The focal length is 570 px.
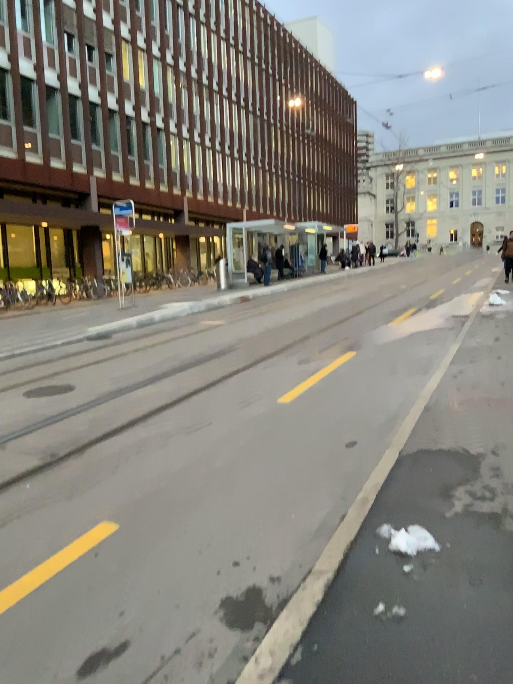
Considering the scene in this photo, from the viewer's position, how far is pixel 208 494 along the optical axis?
3.98 metres

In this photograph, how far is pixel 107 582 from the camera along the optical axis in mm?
2955

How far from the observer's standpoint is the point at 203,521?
3586 mm

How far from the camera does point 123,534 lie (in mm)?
3492

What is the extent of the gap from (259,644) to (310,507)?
134 cm

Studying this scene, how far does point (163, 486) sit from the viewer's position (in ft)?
13.7

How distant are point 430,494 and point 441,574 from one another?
0.90 metres

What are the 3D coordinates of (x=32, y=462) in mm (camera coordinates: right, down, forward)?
(-1824, 1043, 4652)

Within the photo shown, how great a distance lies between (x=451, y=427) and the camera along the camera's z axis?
476cm

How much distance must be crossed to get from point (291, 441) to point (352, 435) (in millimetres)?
521

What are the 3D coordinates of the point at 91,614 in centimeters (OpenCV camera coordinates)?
(-78, 132, 269)

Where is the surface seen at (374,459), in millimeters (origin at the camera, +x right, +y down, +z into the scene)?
(894, 942, 4289)

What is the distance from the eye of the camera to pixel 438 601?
8.01ft

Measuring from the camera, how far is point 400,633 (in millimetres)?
2229

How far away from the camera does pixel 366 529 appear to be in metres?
3.18

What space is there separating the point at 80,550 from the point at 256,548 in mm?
1011
